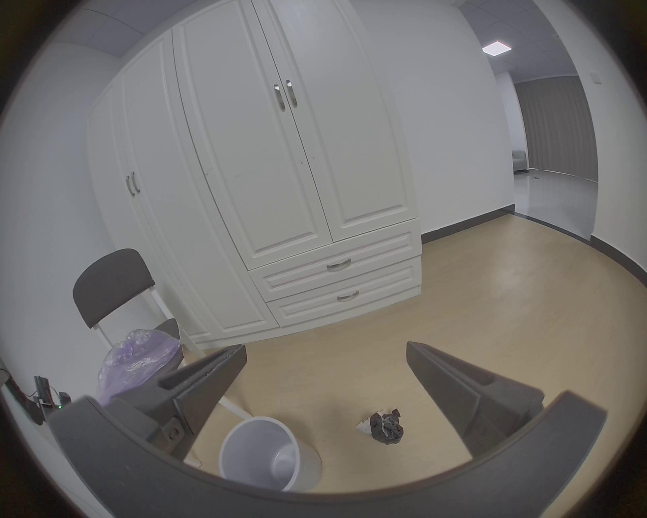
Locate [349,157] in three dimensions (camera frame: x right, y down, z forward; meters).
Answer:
(0.098, -0.380, 0.592)

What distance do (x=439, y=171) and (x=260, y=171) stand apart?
130.7cm

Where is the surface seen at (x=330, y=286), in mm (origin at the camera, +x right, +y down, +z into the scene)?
(31, 127, 813)

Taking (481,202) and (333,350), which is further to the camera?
(481,202)

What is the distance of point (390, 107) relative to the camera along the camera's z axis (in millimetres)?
513

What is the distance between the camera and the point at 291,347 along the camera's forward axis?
2.798 ft

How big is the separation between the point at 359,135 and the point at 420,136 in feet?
2.781

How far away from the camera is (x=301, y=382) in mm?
656

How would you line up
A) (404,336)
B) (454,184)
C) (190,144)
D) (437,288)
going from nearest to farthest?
(190,144) < (404,336) < (437,288) < (454,184)

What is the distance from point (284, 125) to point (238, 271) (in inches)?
24.77

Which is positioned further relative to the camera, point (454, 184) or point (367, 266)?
point (454, 184)

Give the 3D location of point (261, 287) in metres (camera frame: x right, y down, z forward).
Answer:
(-0.290, 0.131, 0.785)

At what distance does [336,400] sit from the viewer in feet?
1.806

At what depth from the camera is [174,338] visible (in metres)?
0.389

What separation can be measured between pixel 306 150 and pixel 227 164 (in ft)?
0.998

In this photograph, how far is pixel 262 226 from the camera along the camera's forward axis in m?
0.674

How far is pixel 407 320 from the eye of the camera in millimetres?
781

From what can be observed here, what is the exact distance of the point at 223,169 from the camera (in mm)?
567

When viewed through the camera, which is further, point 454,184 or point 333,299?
point 454,184

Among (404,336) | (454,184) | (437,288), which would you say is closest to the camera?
(404,336)

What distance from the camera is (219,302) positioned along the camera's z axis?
809mm

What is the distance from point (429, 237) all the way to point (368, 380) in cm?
123.2

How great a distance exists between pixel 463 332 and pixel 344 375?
550 mm
